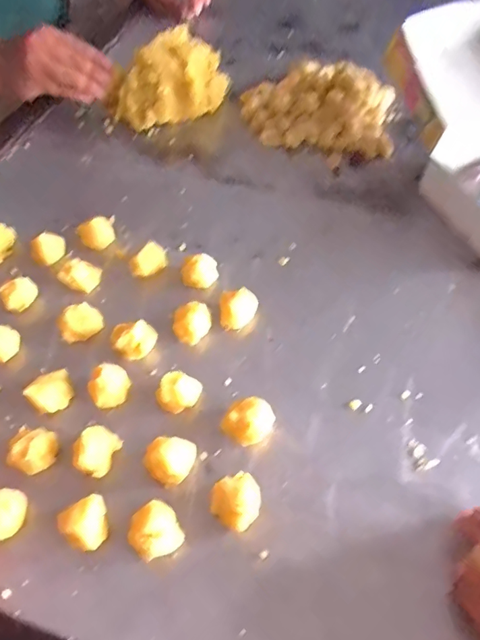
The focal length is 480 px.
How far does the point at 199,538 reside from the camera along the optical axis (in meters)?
0.34

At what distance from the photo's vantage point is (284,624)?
0.30 meters

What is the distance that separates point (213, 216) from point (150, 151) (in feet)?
0.48

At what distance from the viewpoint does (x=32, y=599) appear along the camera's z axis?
1.033ft

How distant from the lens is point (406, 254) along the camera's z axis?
48.2cm

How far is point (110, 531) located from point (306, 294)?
0.26 meters

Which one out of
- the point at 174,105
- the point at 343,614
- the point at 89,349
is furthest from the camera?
the point at 174,105

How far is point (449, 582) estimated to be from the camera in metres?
0.32

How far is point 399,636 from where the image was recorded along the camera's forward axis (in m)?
0.31

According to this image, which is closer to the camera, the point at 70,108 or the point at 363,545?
the point at 363,545

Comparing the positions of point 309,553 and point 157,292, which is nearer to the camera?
point 309,553

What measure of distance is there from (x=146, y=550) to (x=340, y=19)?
846 millimetres

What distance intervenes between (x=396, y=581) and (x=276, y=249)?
0.31 meters

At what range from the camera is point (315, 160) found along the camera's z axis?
1.893 feet

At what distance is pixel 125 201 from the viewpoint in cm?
55.8

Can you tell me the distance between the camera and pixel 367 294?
455mm

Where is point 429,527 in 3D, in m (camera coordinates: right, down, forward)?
(0.133, 0.145, 0.337)

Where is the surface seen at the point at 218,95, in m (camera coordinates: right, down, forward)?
(-0.029, -0.300, 0.642)

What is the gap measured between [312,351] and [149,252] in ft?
0.61

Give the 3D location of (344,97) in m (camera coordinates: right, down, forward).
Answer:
(0.129, -0.274, 0.593)

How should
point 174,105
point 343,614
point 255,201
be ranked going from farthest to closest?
point 174,105 → point 255,201 → point 343,614

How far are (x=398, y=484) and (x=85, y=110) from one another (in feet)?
1.96

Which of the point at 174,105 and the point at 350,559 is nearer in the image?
the point at 350,559
